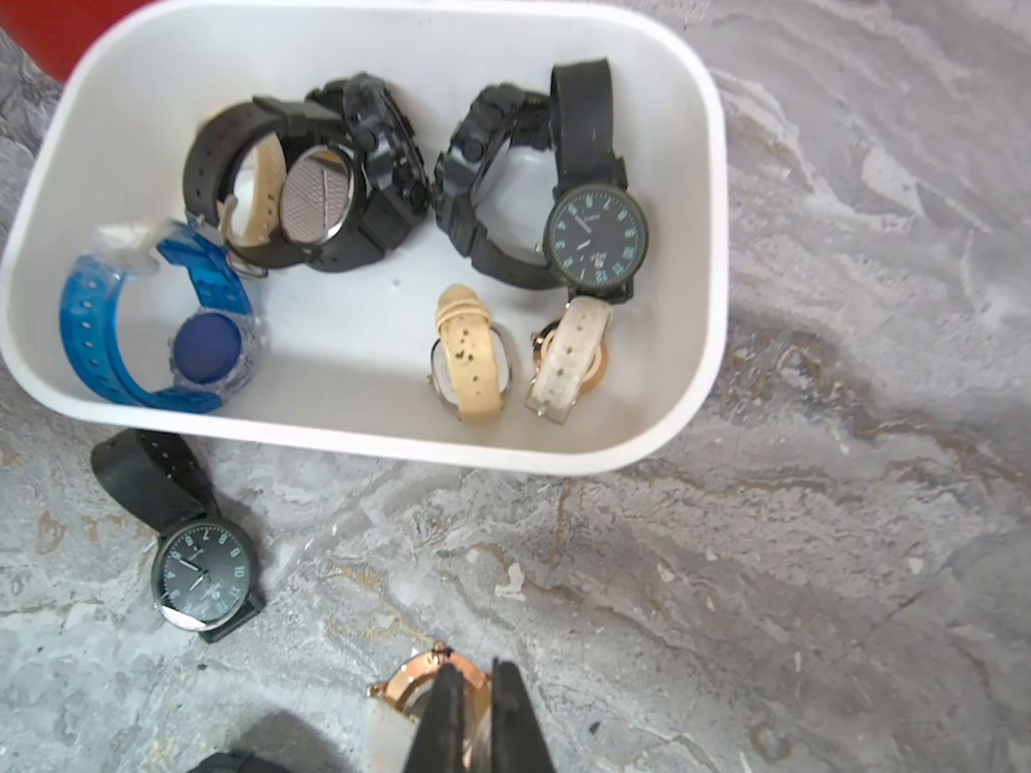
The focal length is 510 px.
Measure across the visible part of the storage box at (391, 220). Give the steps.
Physical size: about 25.1 cm
Opposite edges: (29, 182), (727, 256)
Size in pixels = sqrt((727 - 29)^2 + (256 - 182)^2) = 702 px
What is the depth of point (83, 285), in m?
0.163
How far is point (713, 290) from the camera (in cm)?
15.9
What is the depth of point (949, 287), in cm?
22.5
